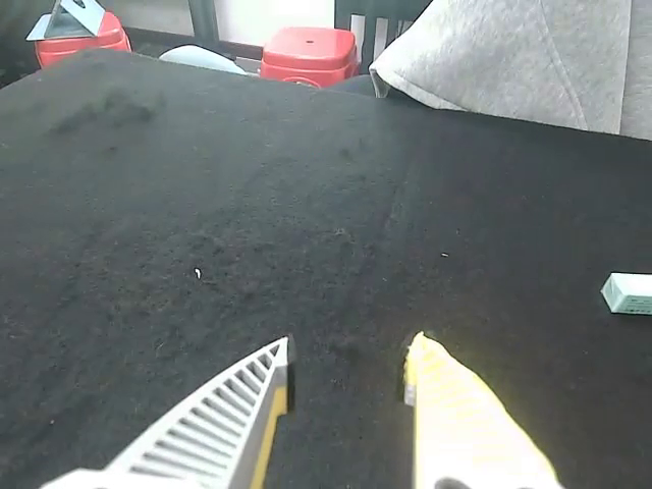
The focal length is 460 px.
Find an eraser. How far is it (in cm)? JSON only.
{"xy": [627, 292], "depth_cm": 23.5}
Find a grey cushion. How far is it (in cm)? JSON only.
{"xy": [541, 51], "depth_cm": 36.1}
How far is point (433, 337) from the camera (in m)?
0.232
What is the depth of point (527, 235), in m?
0.284
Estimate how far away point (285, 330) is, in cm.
23.3
